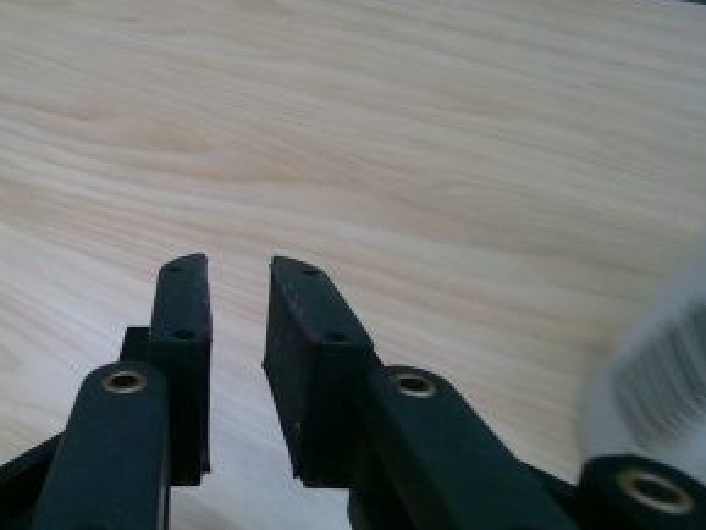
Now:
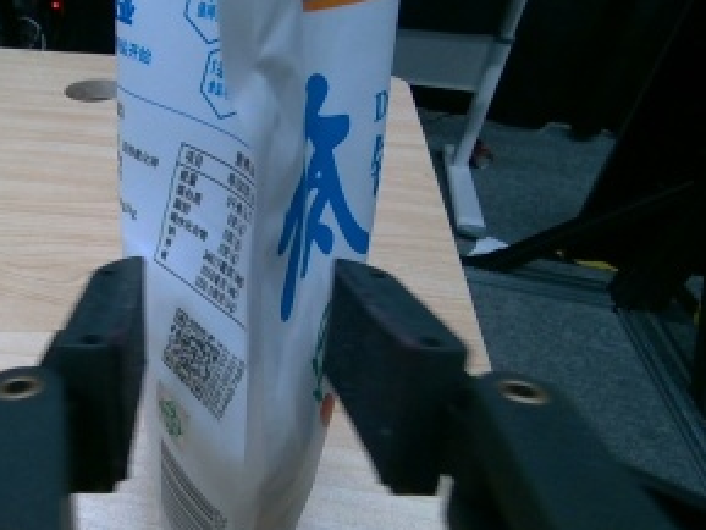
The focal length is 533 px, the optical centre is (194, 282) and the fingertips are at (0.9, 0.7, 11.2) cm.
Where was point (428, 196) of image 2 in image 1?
out of view
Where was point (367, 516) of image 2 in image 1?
out of view
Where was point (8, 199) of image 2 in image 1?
[334, 87]
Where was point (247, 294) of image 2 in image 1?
out of view
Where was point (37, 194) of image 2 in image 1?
[365, 88]
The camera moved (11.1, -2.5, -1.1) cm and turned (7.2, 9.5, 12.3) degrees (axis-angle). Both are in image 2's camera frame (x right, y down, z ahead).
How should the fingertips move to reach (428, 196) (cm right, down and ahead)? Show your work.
Match in image 1: out of view, so can't triangulate
Depth: about 30.1 cm
Right of the camera = (x - centre x) * depth / focal length = (428 - 194) * 30.1 / 533 = 13.2 cm
Down from the camera = (y - centre y) * depth / focal length = (196 - 282) * 30.1 / 533 = -4.9 cm
Offset = (right, down, depth) - fingertips = (13.2, -4.9, 30.1) - (0.9, 0.7, 11.2) = (12.3, -5.6, 18.9) cm
If I closed now, would that point be between the fingertips? no
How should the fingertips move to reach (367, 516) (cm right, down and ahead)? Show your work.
Match in image 1: out of view, so can't triangulate
Depth: about 16.2 cm
Right of the camera = (x - centre x) * depth / focal length = (367 - 194) * 16.2 / 533 = 5.3 cm
Down from the camera = (y - centre y) * depth / focal length = (516 - 282) * 16.2 / 533 = 7.1 cm
Offset = (right, down, depth) - fingertips = (5.3, 7.1, 16.2) - (0.9, 0.7, 11.2) = (4.4, 6.4, 5.0) cm
If I closed now, would that point be between the fingertips? no
